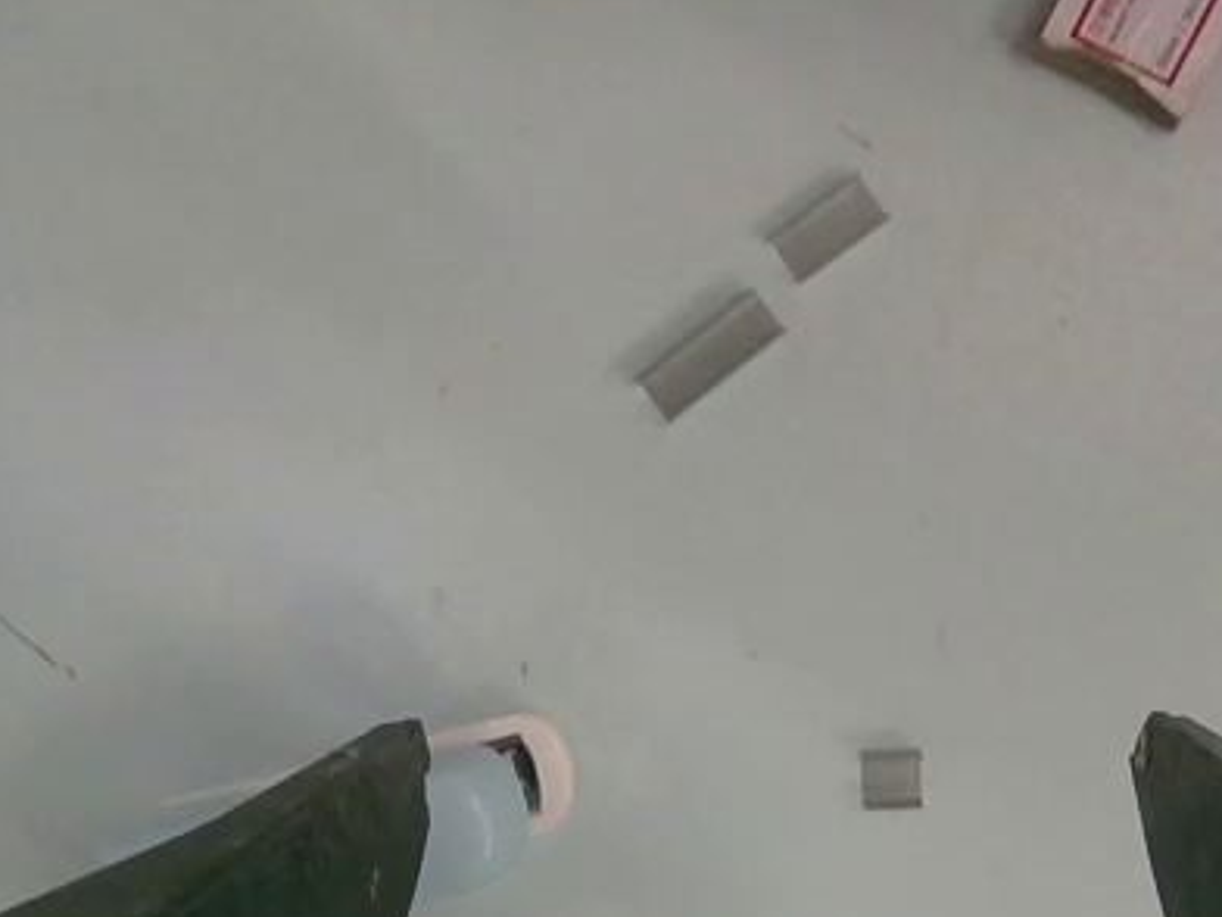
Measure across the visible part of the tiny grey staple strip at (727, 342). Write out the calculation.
True span ≈ 3.5 cm
Edges: (654, 400), (769, 309)
Span in pixels = √((769 - 654)² + (400 - 309)²) = 147 px
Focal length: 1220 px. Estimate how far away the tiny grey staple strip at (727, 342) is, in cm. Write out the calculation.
Distance = focal length × true span / span in pixels = 1220 × 3.5 / 147 = 29.0 cm
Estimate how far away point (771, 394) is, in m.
0.292
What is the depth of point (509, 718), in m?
0.294
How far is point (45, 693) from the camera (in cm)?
29.8
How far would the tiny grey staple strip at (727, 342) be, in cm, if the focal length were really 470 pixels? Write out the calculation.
Distance = focal length × true span / span in pixels = 470 × 3.5 / 147 = 11.2 cm
